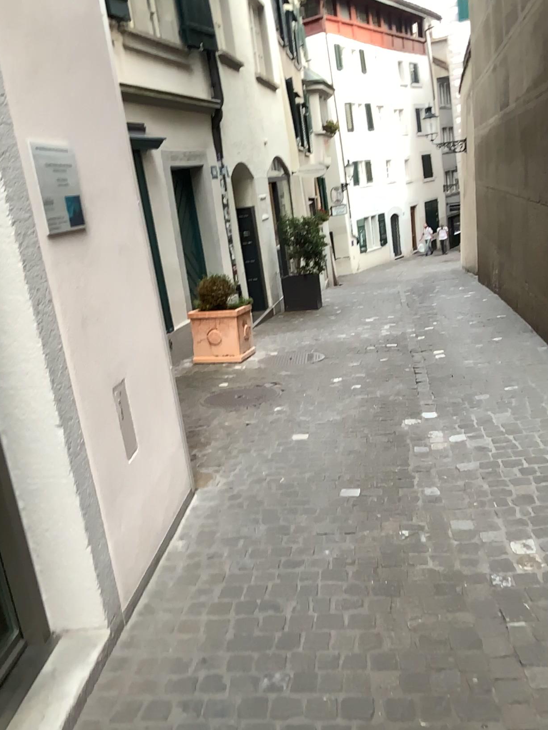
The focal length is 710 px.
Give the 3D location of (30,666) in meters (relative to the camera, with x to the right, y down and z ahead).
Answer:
(-0.79, 0.99, 2.30)

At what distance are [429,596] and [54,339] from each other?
63.6 inches

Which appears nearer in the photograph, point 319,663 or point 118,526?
point 319,663

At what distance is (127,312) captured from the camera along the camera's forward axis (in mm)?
3124

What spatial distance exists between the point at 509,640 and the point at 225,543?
1359 millimetres

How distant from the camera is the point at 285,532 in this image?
10.7ft

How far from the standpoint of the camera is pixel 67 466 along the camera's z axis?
92.2 inches

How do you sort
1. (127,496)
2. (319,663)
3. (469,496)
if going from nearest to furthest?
1. (319,663)
2. (127,496)
3. (469,496)

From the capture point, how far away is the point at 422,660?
88.5 inches

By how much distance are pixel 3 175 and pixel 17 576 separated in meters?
1.30

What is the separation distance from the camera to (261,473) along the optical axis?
405cm

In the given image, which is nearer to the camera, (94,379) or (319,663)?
(319,663)

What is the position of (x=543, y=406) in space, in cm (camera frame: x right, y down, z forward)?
(174, 27, 459)

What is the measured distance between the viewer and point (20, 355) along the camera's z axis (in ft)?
7.35

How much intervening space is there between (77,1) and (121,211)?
84 centimetres

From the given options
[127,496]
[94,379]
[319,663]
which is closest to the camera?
[319,663]

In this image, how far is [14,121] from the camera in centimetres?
222

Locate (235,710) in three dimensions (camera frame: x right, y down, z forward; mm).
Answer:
(-117, 1037, 2109)

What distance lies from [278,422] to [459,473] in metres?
1.55

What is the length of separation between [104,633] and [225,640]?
1.39 ft

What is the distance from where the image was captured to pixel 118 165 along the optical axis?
3201mm

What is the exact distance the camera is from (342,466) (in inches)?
159

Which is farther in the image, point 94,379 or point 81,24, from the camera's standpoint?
point 81,24
